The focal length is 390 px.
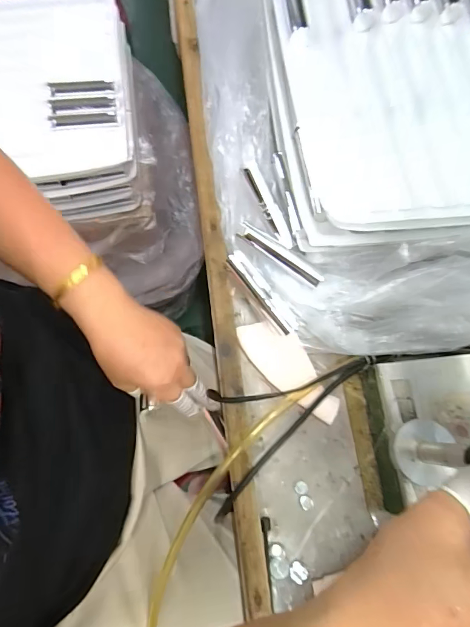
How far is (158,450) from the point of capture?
439 millimetres

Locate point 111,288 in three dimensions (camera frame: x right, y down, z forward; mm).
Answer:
(-105, -21, 328)

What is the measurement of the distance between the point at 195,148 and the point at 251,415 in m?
0.28

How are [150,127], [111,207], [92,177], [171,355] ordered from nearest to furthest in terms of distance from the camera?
1. [171,355]
2. [92,177]
3. [111,207]
4. [150,127]

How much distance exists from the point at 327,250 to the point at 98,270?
0.702 feet

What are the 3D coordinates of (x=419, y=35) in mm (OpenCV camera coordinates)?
(188, -283, 392)

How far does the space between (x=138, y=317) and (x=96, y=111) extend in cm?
37.9

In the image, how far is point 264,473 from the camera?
1.144 ft

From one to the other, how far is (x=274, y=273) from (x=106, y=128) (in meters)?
0.35

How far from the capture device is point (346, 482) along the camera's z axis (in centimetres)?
35.1

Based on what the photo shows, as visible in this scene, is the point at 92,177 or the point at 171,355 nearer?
the point at 171,355

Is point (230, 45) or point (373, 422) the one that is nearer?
point (373, 422)

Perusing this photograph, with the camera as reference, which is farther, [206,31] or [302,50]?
[206,31]

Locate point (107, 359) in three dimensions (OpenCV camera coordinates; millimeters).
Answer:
(-108, 39, 328)

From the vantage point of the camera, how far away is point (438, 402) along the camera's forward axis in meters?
0.33

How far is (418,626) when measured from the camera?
0.16 metres

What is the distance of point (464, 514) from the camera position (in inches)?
7.18

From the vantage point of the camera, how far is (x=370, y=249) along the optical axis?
1.194 ft

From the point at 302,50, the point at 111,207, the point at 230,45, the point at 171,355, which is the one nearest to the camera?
the point at 171,355

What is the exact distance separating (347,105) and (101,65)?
396 millimetres

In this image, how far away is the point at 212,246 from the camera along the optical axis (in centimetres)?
37.9

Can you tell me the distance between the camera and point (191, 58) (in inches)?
17.69

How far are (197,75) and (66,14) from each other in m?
0.34
